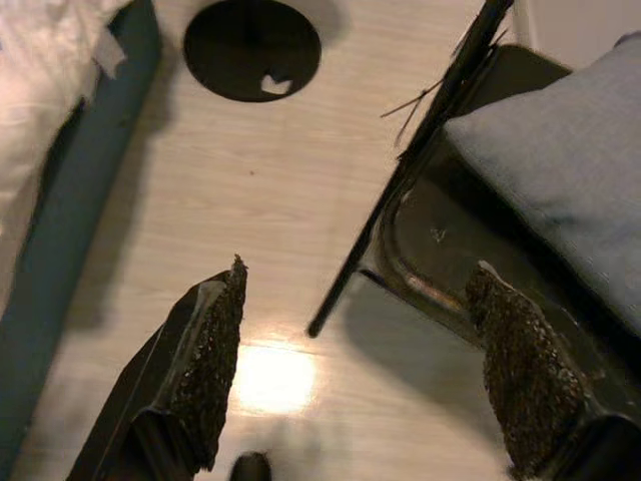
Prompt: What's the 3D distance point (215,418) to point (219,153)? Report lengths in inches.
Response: about 32.3 inches

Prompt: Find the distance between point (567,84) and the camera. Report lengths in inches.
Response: about 13.4 inches

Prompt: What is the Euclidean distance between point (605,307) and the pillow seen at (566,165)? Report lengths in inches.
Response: about 4.5 inches

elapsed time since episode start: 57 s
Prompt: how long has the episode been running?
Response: 57 s

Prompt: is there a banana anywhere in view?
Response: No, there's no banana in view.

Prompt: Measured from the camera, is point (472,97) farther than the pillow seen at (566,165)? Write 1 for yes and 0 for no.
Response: 1

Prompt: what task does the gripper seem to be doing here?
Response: It's not clear, but the open gripper is over the floor near a dark stick-like object, so it may be about to pick something up.

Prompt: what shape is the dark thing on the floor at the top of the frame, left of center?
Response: It's round, like a disc.

